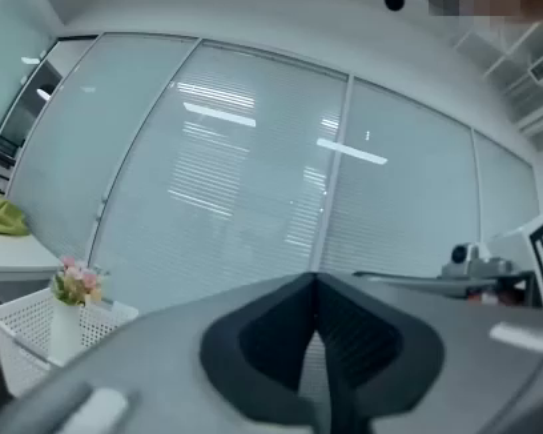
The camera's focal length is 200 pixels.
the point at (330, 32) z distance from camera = 110.0 cm
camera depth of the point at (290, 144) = 102.2 cm
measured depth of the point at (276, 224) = 97.9 cm
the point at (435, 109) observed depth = 101.4 cm
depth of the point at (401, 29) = 110.2 cm
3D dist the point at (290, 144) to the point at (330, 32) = 108.5 cm
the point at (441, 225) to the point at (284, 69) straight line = 140.8 cm
